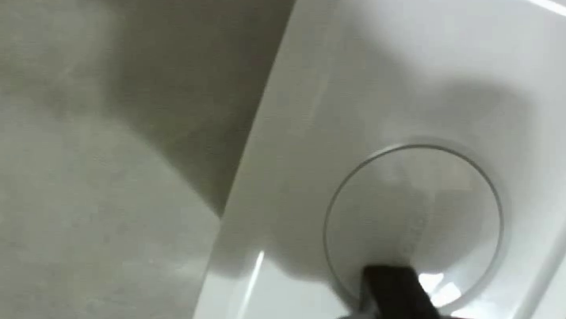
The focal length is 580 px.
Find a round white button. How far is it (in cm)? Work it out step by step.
Position in the image: (414, 210)
Edges: (327, 214), (499, 235)
Apparent size = √((499 − 327)² + (235 − 214)²) = 173 px
True size ≈ 5.5 cm
Depth = focal length × true size ÷ apparent size = 580 × 5.5 ÷ 173 = 18.4 cm
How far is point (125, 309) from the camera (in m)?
0.348
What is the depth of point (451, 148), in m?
0.177
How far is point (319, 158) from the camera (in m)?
0.176
